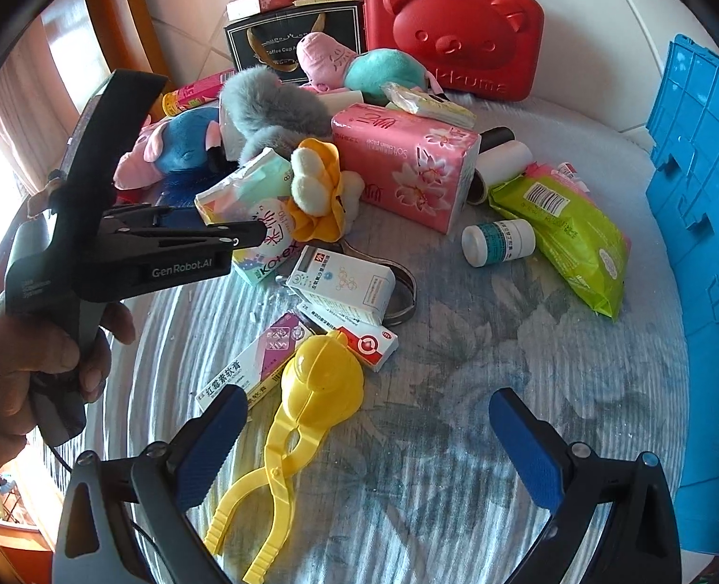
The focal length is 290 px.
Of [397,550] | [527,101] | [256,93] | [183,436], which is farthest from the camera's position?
[527,101]

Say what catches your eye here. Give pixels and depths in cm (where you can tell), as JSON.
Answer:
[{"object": "pill bottle", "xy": [499, 242], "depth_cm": 21.1}, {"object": "green wipes pack", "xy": [570, 235], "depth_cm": 20.1}, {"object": "red bear case", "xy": [456, 36]}, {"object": "blue crate", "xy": [698, 221]}, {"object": "yellow plastic clamp toy", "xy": [319, 382], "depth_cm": 15.4}, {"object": "round patterned table", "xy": [461, 410], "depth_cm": 18.1}]

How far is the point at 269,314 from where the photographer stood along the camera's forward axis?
230mm

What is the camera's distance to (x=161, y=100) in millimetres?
549

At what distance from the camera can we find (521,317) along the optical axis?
21.0 centimetres

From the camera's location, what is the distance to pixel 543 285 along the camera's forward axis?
8.79 inches

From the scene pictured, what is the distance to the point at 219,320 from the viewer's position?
230mm

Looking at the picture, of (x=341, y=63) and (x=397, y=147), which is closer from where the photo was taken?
(x=397, y=147)

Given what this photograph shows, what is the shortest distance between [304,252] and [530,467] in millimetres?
174

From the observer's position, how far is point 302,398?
0.532 feet

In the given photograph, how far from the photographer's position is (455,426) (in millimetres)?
176

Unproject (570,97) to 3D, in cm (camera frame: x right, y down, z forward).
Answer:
(47.2, -45.1, 41.8)

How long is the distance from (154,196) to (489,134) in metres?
0.47

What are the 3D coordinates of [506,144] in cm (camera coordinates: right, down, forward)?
(16.1, -16.5, 26.4)

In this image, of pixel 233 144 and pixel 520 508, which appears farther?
pixel 233 144

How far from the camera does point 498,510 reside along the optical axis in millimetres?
140

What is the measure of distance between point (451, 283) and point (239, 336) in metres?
0.18
